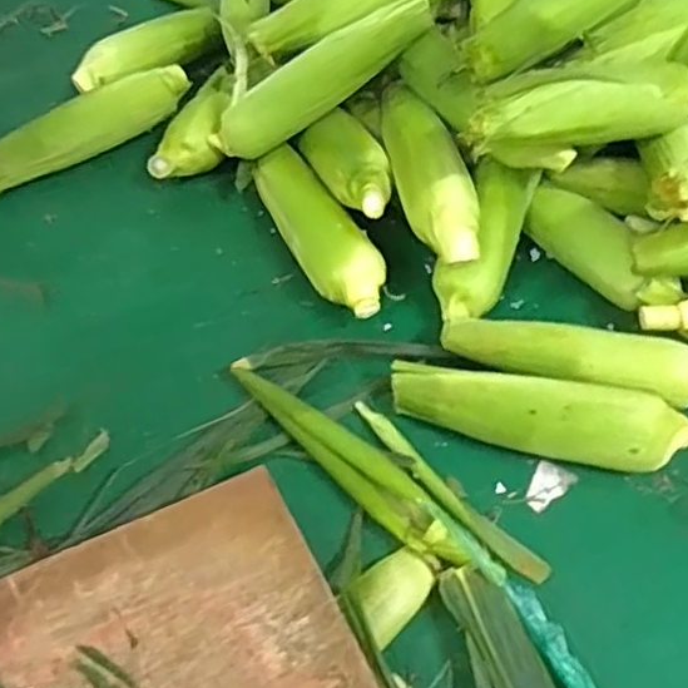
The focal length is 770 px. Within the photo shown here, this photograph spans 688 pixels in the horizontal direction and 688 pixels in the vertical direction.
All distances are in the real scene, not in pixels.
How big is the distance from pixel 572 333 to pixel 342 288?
186 millimetres

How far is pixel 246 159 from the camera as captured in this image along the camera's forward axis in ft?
2.323

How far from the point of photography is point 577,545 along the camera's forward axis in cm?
56.1

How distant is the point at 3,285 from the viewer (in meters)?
0.665

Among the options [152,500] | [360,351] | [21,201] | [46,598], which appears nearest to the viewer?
[46,598]

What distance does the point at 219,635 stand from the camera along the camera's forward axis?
0.482 meters

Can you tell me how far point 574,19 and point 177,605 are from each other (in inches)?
20.85

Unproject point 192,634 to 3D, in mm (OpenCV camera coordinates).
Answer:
(-92, 177, 482)

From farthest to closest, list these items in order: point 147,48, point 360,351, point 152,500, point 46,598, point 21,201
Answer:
point 147,48 → point 21,201 → point 360,351 → point 152,500 → point 46,598

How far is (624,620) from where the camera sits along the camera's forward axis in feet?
1.748

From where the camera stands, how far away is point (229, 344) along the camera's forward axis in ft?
2.122

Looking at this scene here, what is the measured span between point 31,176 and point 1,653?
42.3 centimetres

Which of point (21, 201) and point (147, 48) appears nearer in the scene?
point (21, 201)

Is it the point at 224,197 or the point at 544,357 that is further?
the point at 224,197

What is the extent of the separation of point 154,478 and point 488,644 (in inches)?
9.96

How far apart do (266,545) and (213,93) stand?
17.06 inches

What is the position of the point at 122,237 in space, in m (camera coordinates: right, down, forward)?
(-0.204, -0.099, 0.708)

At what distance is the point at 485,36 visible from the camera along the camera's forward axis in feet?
1.997

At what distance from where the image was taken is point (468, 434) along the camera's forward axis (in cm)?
58.7

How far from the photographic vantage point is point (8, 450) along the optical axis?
567 millimetres

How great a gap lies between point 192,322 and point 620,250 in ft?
1.217

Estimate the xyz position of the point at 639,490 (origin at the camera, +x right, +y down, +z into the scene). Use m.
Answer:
(0.224, 0.111, 0.585)

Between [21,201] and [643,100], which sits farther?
[21,201]
